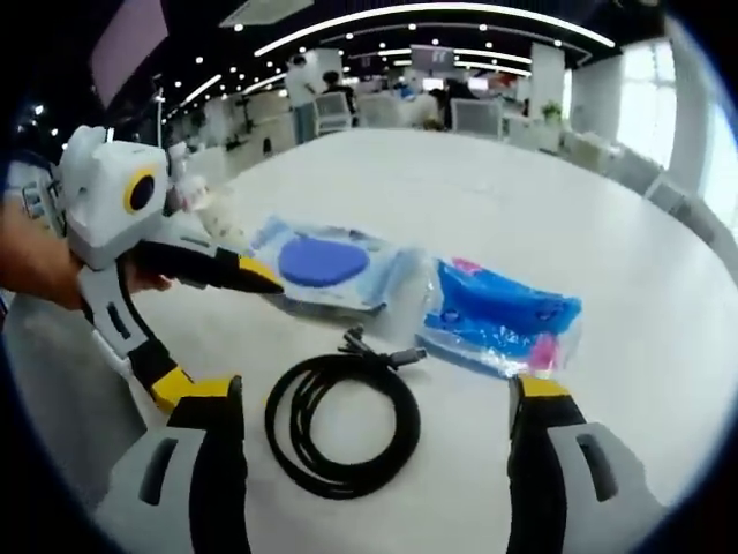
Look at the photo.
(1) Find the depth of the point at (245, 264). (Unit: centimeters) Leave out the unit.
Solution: 14
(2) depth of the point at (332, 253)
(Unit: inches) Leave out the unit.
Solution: 11
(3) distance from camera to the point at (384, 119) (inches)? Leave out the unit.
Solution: 85
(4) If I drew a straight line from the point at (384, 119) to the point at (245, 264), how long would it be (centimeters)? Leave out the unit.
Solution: 257
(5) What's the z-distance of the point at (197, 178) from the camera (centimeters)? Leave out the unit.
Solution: 30
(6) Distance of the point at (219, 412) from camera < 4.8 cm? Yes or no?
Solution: No.
